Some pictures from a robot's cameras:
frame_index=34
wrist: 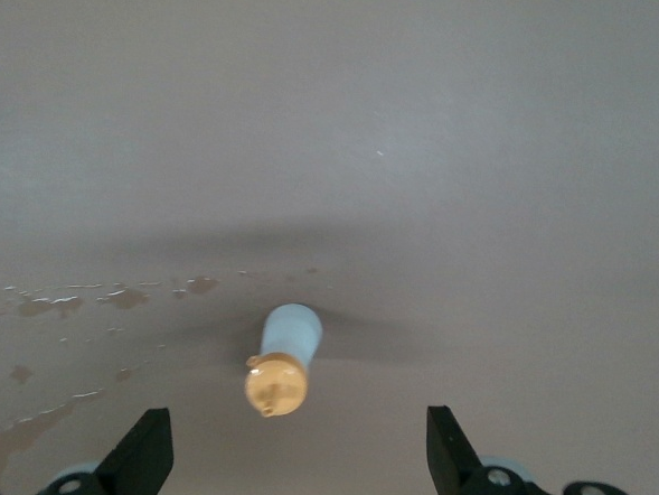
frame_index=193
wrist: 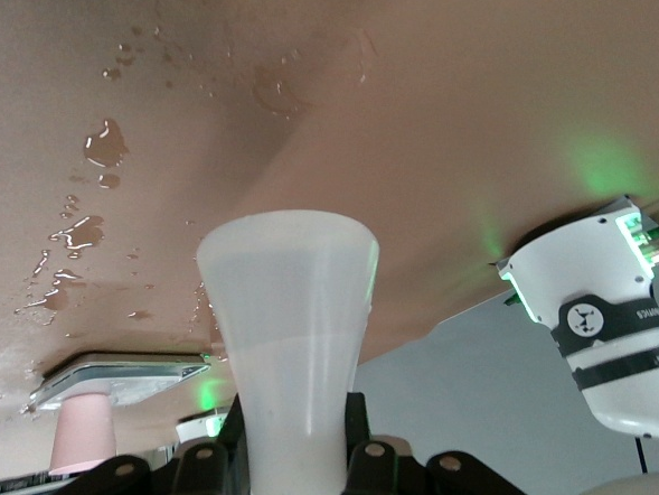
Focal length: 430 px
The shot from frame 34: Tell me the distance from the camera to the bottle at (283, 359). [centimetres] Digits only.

38.2

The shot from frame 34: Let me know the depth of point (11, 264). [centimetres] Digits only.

53.5

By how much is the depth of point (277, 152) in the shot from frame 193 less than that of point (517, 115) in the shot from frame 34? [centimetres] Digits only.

21.1

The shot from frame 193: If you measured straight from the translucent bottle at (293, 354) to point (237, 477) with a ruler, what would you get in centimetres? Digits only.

3.9

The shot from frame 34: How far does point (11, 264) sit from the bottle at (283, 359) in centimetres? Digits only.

39.5

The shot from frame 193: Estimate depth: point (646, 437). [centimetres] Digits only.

45.2

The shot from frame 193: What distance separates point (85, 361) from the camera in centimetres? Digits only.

51.2

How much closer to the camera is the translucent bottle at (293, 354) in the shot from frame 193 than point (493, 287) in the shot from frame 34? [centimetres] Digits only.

38.6

